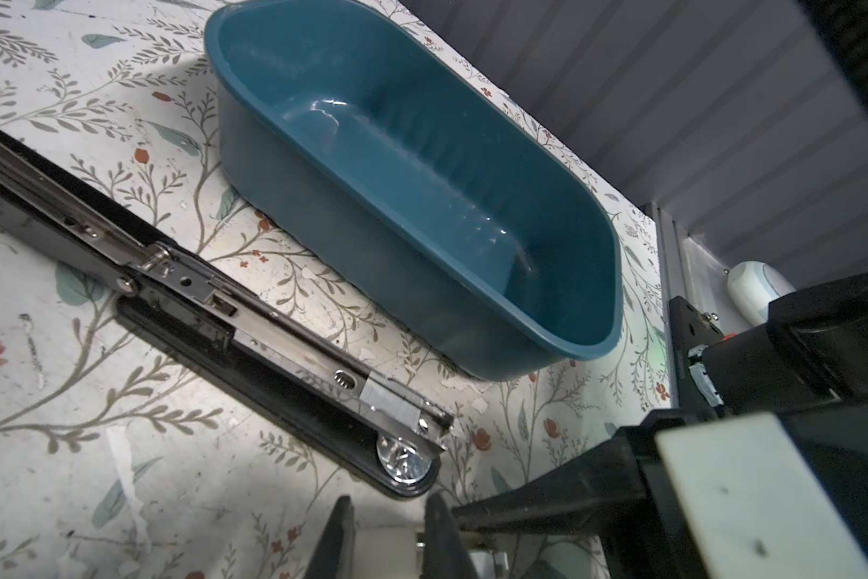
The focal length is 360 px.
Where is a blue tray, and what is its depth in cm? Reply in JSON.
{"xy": [367, 148], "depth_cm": 27.3}
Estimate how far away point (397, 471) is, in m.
0.159
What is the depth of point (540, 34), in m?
0.478
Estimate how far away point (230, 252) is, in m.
0.185
